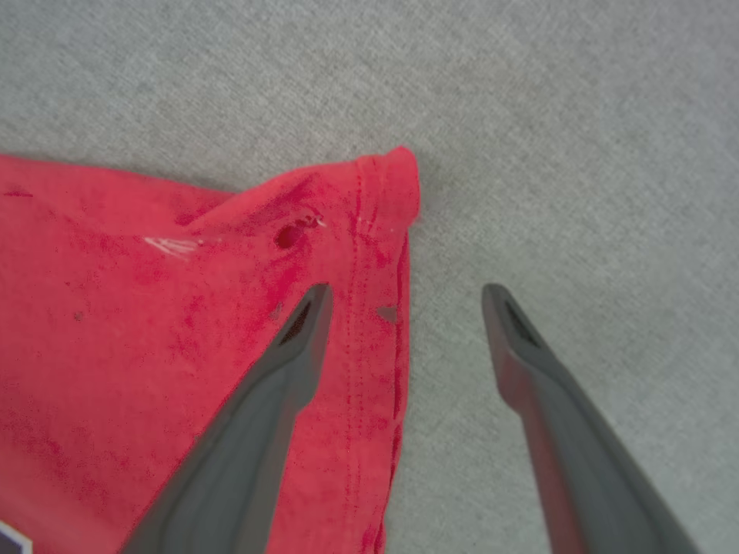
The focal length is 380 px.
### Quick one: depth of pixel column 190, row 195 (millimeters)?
about 127 mm

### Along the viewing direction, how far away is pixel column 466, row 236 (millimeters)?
about 136 mm

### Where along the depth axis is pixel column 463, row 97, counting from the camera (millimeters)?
about 126 mm

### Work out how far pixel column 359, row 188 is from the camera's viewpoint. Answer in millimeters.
about 113 mm

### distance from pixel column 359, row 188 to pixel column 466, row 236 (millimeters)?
about 46 mm

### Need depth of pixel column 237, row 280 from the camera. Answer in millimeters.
about 133 mm

